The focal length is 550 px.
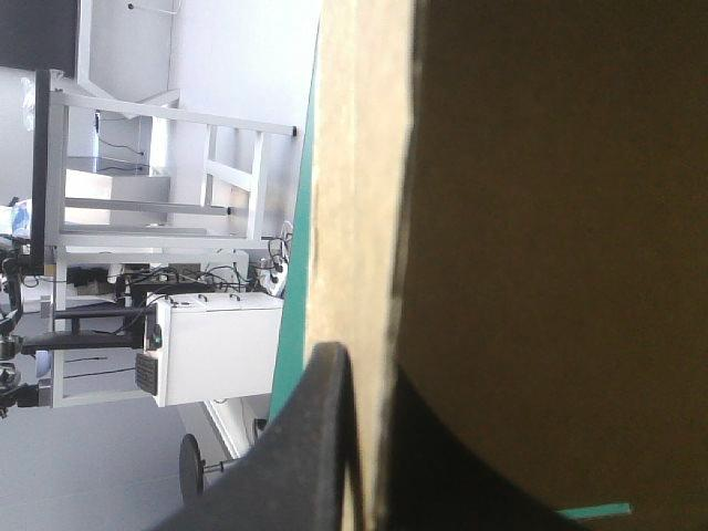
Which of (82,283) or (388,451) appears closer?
(388,451)

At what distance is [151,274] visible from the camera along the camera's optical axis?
263.6 cm

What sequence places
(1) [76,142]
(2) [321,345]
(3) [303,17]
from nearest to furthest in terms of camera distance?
(2) [321,345]
(3) [303,17]
(1) [76,142]

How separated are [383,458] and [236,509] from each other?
0.022m

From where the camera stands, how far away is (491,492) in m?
0.065

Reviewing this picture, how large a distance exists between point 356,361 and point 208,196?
10.265 feet

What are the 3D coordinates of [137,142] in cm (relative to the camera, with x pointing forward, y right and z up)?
(374.3, -144.1, 65.4)

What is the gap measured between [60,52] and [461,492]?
11.418 ft

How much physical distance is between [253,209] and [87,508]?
6.003 feet

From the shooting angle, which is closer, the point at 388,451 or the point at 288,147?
the point at 388,451

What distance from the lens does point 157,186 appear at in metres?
3.553

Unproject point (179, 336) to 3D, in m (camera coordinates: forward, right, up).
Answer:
(2.254, -0.697, -0.406)

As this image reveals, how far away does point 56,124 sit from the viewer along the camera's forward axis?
6.685 feet

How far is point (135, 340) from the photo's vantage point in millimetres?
2398

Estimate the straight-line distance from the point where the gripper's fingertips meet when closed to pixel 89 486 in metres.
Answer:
3.418

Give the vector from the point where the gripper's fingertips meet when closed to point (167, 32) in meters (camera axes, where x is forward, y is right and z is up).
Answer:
(3.829, -1.305, 1.506)

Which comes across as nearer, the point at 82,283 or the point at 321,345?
the point at 321,345

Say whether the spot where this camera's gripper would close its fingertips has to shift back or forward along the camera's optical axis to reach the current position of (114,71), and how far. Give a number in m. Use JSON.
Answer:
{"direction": "forward", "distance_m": 3.720}

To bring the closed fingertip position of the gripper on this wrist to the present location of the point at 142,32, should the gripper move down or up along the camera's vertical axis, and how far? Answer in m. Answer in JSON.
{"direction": "up", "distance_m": 1.476}

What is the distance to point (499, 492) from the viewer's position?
0.065 m

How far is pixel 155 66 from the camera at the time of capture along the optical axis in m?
3.959

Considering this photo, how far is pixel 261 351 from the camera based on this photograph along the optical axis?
96.56 inches

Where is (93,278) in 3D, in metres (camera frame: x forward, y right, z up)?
(2.583, -1.200, -0.188)

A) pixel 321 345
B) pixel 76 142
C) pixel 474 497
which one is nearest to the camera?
pixel 474 497

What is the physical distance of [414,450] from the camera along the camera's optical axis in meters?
0.076

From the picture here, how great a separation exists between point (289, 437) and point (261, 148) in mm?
2422
